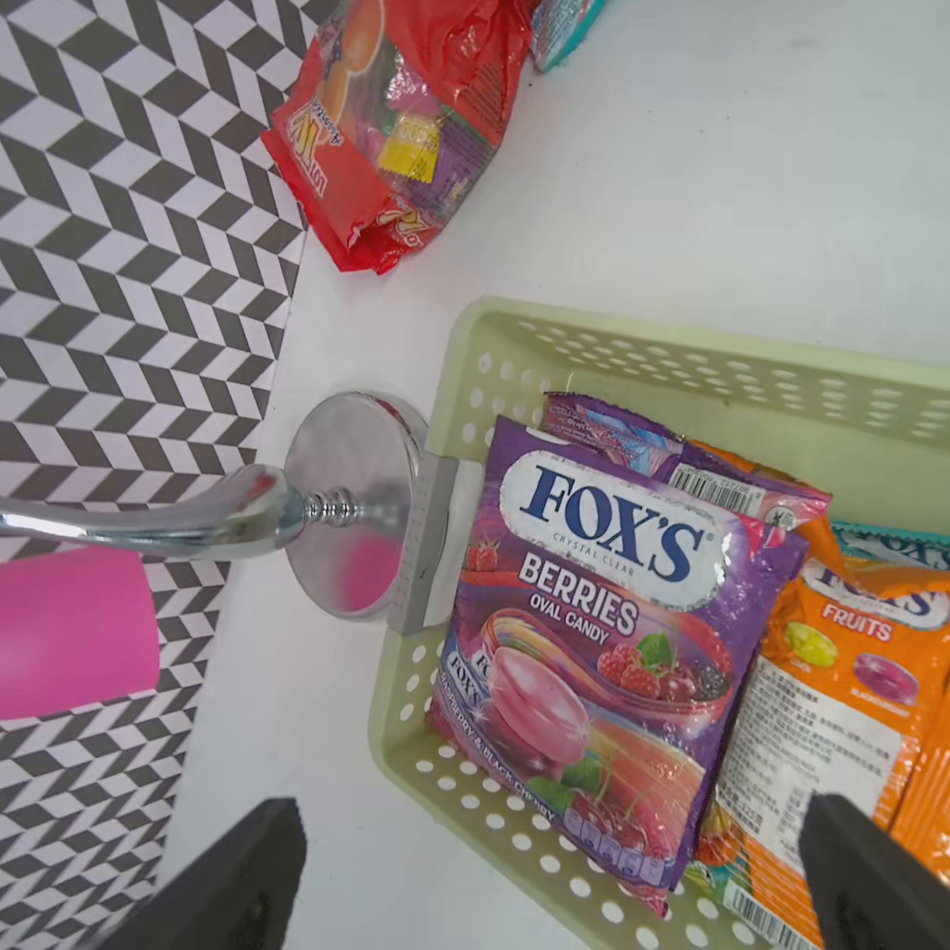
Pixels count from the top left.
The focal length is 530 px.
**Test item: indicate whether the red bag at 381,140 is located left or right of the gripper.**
left

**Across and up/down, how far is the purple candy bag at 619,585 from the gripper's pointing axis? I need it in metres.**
0.034 metres to the right and 0.023 metres down

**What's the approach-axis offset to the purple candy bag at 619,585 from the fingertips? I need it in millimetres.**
around 100 millimetres

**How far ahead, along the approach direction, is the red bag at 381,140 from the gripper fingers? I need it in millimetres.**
around 267 millimetres

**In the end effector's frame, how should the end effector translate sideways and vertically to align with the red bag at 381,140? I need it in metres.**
0.075 metres to the left and 0.124 metres up

